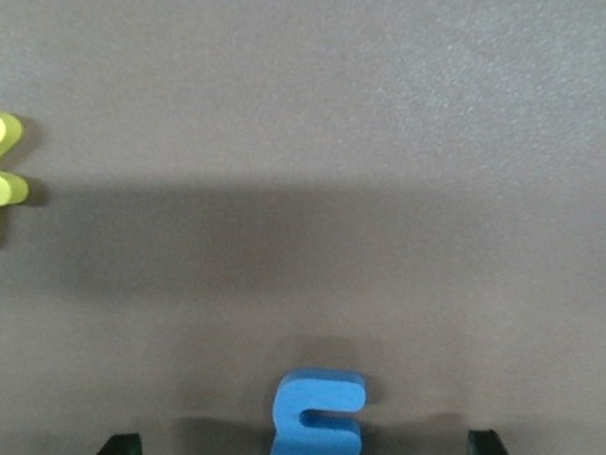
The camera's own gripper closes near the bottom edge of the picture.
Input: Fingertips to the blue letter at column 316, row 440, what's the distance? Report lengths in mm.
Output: The straight-line distance between the gripper tips and the blue letter at column 316, row 440 is 16mm.
